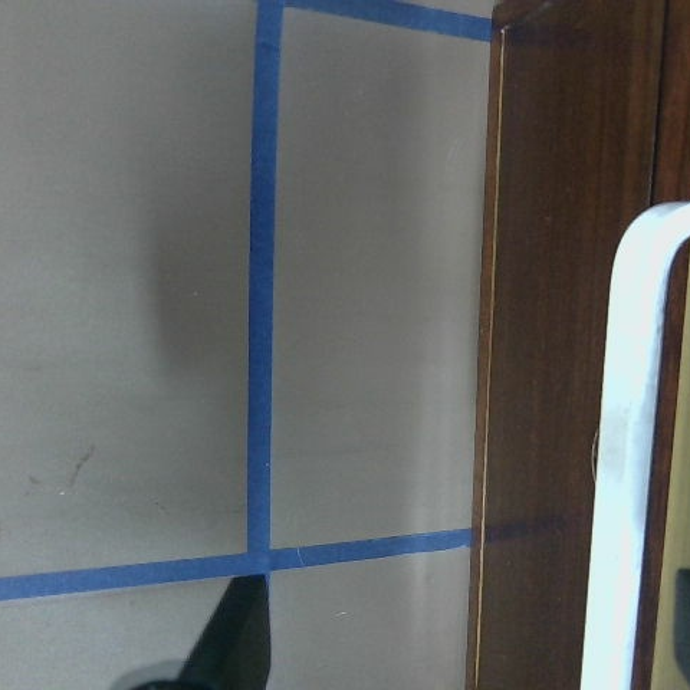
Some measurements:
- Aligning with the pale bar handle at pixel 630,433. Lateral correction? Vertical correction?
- Right by 1.6 inches and up by 1.4 inches
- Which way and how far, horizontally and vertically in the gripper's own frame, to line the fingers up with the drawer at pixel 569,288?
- Right by 1.7 inches and up by 2.7 inches
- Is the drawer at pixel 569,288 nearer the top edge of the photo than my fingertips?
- Yes
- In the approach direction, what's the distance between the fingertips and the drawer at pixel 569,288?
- Roughly 3.8 inches
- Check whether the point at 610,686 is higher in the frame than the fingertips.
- No
